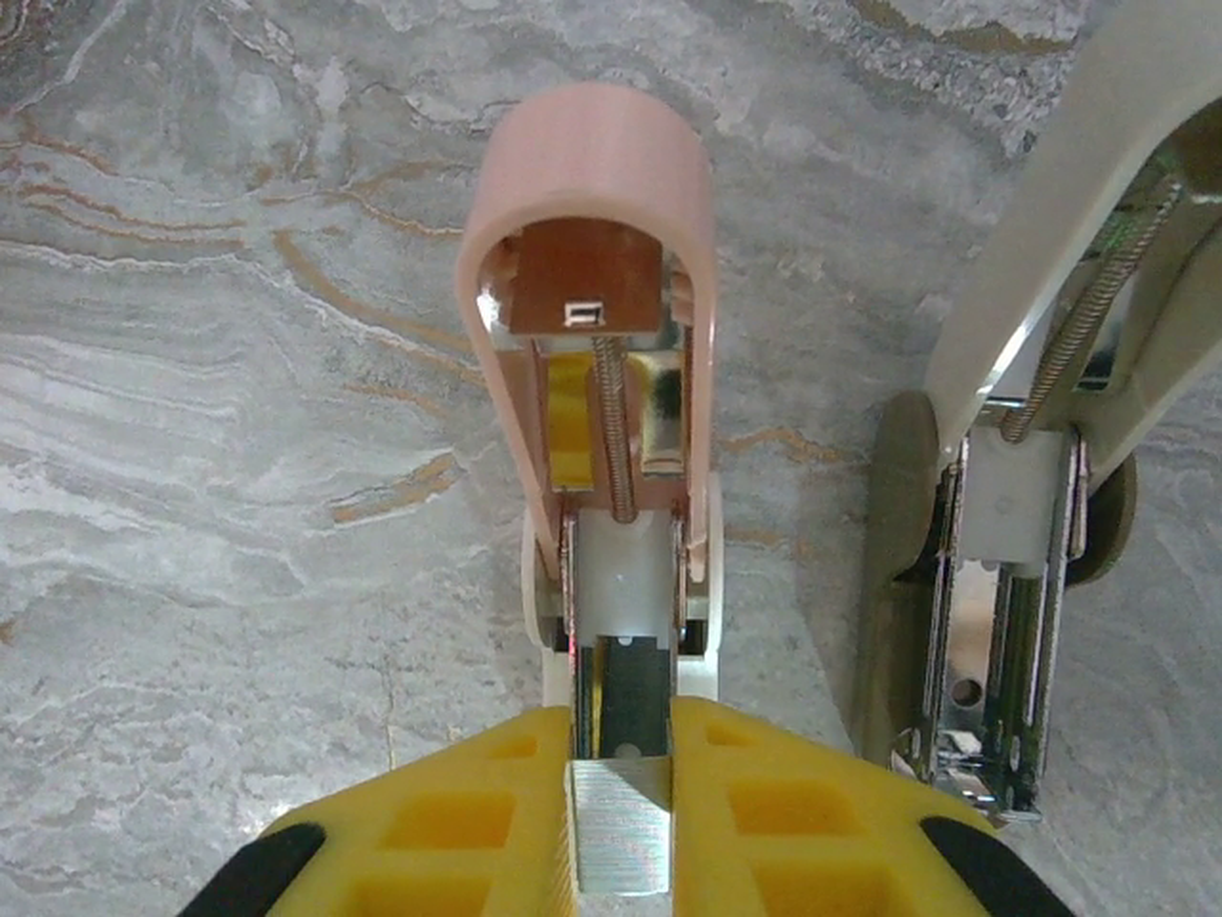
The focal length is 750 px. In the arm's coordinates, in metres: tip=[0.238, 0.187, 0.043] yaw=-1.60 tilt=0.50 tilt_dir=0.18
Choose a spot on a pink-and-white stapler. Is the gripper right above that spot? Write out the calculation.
Pink-and-white stapler: pixel (592, 249)
Where the gripper would land: (622, 741)
Gap right in the picture ≈ 0.003 m
Gap up in the picture ≈ 0.051 m
Picture right, in the arm's axes = (cos(yaw), sin(yaw)) = (cos(-1.60), sin(-1.60)) = (-0.029, -1.000)
Picture up, in the arm's axes = (-sin(yaw), cos(yaw)) = (1.000, -0.029)
Move = gap right * picture right + gap up * picture up = 0.003 * (-0.029, -1.000) + 0.051 * (1.000, -0.029) = (0.051, -0.004) m
Goal = tip + move = (0.238, 0.187) + (0.051, -0.004) = (0.289, 0.183) m
Length of the move = sqrt(0.051^2 + (-0.004)^2) = 0.051 m
Lined up (within 0.02 m)? 0.051 >= 0.02, so no
